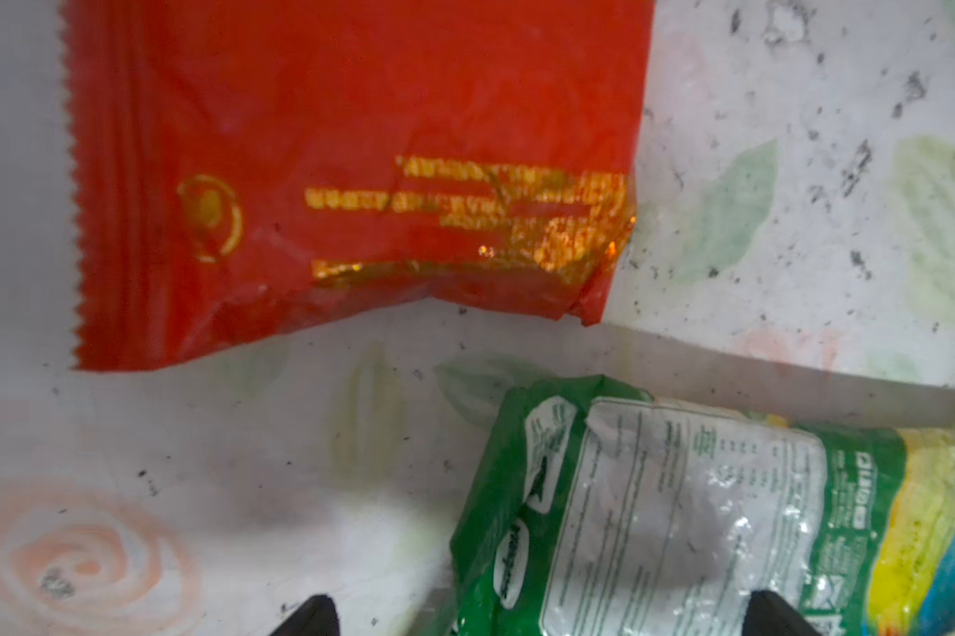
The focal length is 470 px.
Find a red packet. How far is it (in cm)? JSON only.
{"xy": [356, 131], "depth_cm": 7.1}
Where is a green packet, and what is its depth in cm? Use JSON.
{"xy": [643, 506], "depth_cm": 9.8}
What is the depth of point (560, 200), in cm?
8.1
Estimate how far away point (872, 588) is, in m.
0.112
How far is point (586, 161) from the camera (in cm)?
8.1
